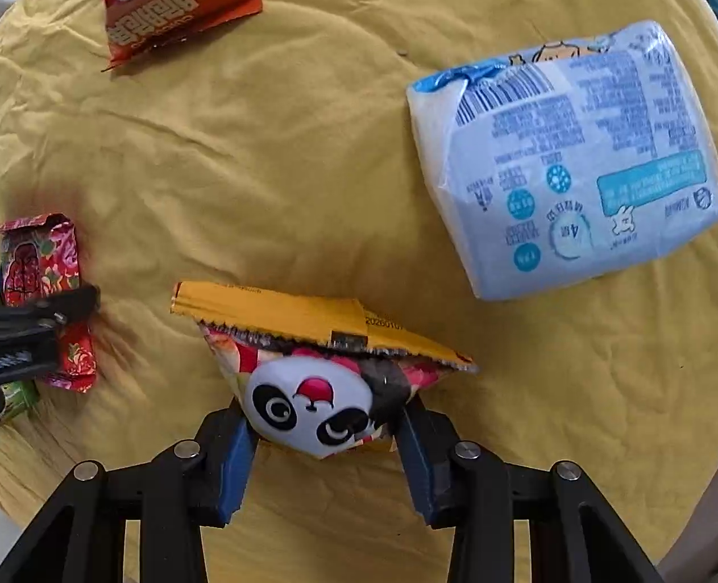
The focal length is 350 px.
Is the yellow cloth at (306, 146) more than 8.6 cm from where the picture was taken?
Yes
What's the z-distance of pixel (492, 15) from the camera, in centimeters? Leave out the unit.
9.3
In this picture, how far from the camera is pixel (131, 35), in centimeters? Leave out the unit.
9.7
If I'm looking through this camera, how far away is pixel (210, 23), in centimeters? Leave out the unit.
10.6
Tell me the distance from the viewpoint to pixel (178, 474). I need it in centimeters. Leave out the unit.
6.3
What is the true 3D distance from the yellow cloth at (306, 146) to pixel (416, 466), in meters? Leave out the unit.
0.113
